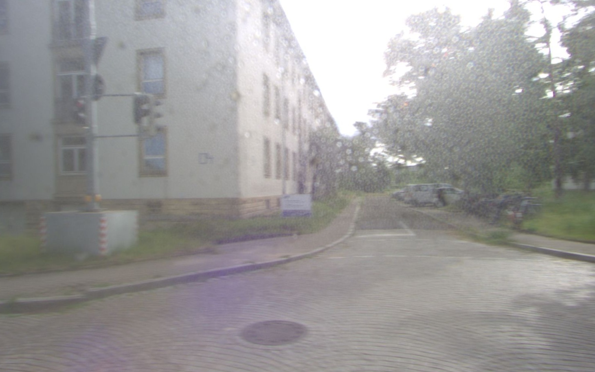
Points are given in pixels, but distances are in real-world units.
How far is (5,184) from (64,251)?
608 inches

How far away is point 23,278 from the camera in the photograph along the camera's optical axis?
6.79 m

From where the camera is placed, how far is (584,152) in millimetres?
41463

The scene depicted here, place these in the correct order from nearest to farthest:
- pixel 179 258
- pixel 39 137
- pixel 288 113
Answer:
pixel 179 258 < pixel 39 137 < pixel 288 113

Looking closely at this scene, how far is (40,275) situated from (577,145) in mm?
53599

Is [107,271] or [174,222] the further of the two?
[174,222]

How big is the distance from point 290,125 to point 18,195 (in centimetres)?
1786

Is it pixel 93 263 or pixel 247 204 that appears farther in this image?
pixel 247 204

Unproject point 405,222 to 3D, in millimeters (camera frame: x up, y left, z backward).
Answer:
(-1582, -4801, -18047)

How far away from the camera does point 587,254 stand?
906 centimetres

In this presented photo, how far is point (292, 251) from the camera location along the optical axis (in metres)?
10.4

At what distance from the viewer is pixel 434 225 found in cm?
1685

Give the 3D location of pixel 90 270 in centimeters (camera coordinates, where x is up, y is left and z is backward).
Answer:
(-155, 395, -744)

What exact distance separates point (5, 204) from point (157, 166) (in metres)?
7.93

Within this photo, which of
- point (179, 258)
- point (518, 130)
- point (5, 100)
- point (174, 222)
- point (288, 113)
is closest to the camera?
point (179, 258)

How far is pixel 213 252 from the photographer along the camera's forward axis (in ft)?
31.0

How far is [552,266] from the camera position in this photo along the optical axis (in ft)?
26.5

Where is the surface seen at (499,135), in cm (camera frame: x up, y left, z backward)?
(305, -1282, -2599)

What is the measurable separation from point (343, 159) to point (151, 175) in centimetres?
2013

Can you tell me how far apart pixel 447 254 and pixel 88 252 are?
792cm

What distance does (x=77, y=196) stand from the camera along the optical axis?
62.5ft

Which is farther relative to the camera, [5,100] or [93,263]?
[5,100]

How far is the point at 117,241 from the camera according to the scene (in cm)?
854
